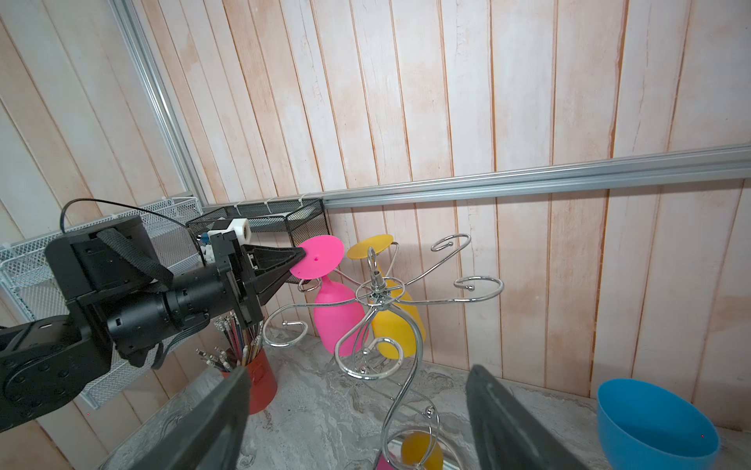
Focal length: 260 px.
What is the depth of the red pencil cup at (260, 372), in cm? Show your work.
Physical size ≈ 12.1 cm
Edge pixels: (259, 352), (264, 408)
Size in the image = √((264 - 259)² + (408 - 352)²) = 56 px
Depth = focal length · physical size / size in the image = 260 · 12.1 / 56 = 56.2 cm
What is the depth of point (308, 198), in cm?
56.1
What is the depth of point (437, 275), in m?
0.540
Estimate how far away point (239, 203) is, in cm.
69.9
